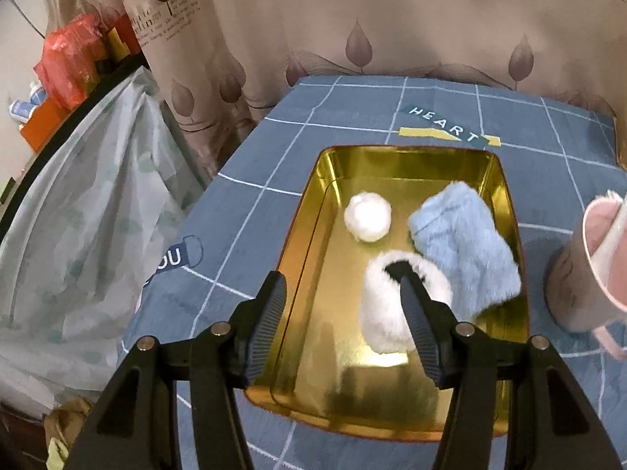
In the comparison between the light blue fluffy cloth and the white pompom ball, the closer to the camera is the light blue fluffy cloth.
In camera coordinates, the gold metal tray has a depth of 23 centimeters.
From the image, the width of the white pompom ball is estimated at 4 centimeters.
